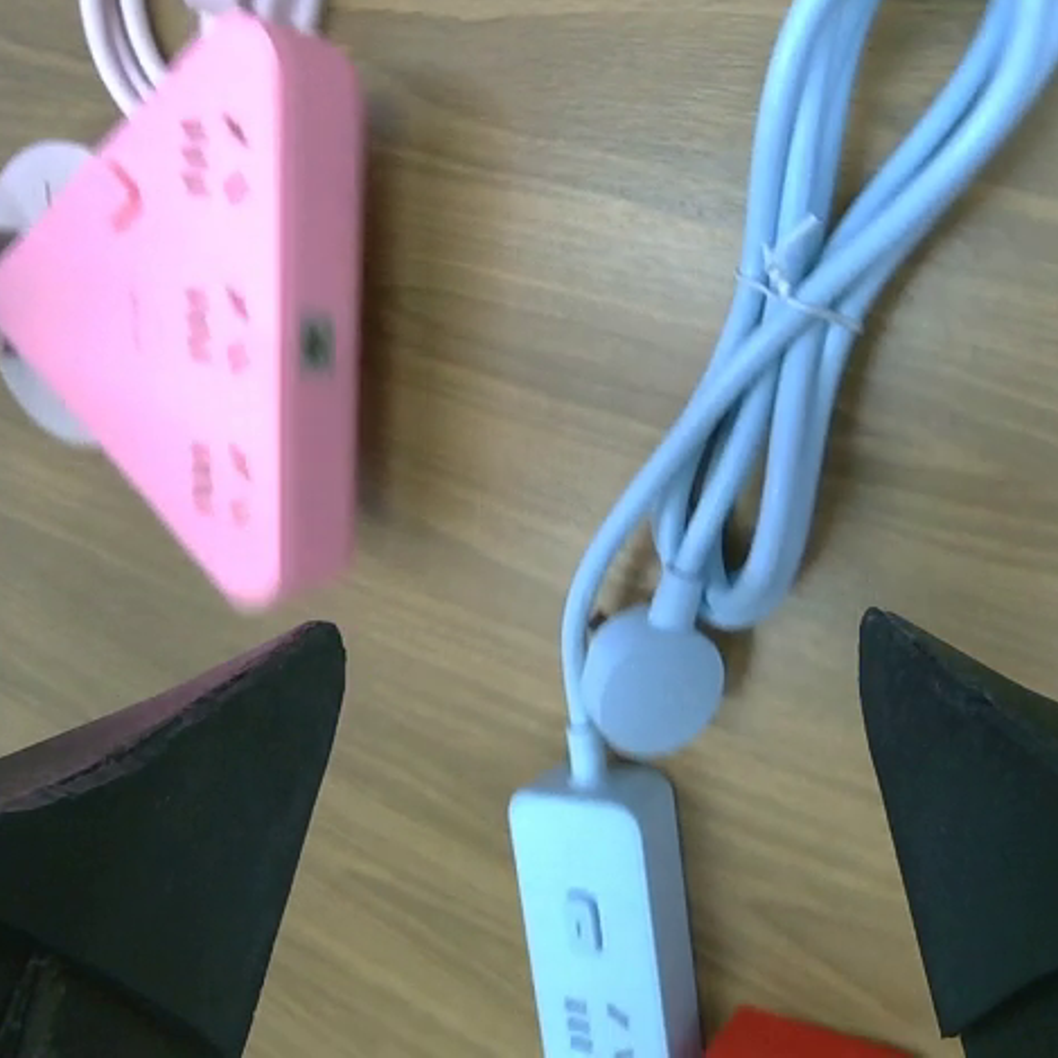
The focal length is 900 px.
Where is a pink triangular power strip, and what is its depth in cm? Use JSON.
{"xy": [181, 296], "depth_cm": 23.2}
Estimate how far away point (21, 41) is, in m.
0.33
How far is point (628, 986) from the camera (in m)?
0.25
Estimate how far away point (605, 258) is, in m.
0.24
